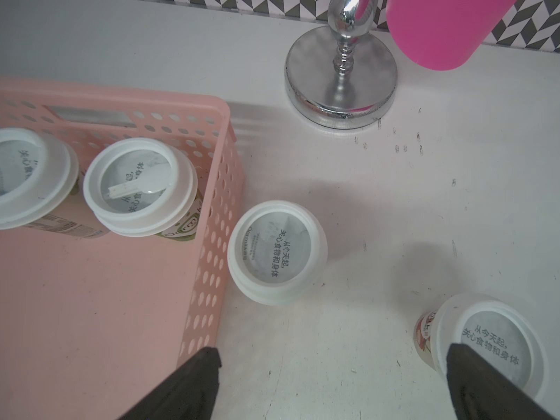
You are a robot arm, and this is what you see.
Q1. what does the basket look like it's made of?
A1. It looks like pink plastic.

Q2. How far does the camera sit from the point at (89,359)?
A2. 8.7 in

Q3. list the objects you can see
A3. white-lidded containers, pink basket, round chrome base, bright pink object, gripper fingers

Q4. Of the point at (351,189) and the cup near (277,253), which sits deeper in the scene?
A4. The point at (351,189)

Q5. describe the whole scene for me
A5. A pale tabletop is seen from above, with a pink perforated basket on the left holding white-lidded containers. More of the same containers stand on the table to its right. A shiny metal base and part of a bright pink object are at the top, and dark gripper fingers show at the bottom edge.

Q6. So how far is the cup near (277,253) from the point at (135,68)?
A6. 12.9 in

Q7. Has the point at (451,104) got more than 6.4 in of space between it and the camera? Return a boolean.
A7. True

